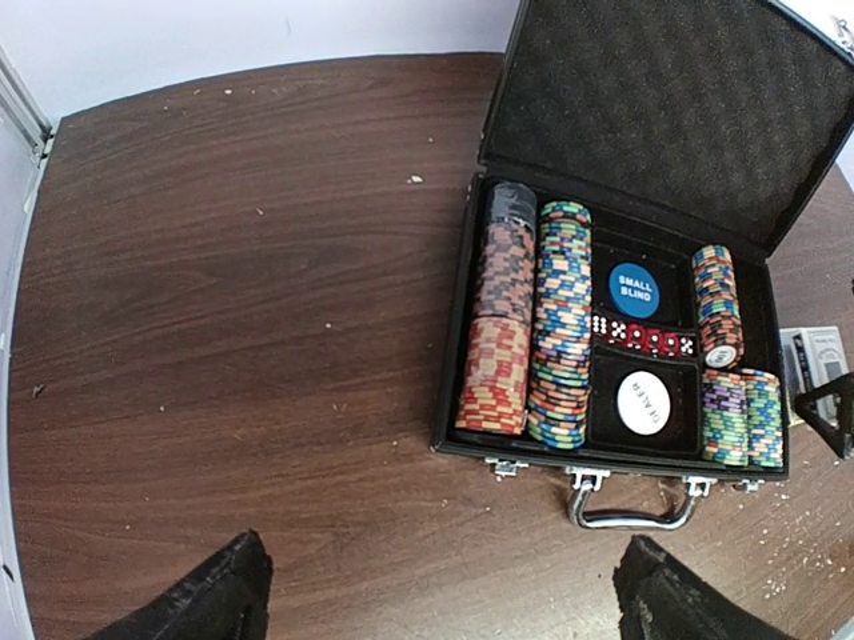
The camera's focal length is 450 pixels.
1. Would you say the open case at (641, 120) is left or right of the gripper?
right
2. Checking: how far is the open case at (641, 120) from my camera right now?
approximately 286 mm
3. Does the hand have to go higher or lower in its camera image to point at the open case at (641, 120)?
up
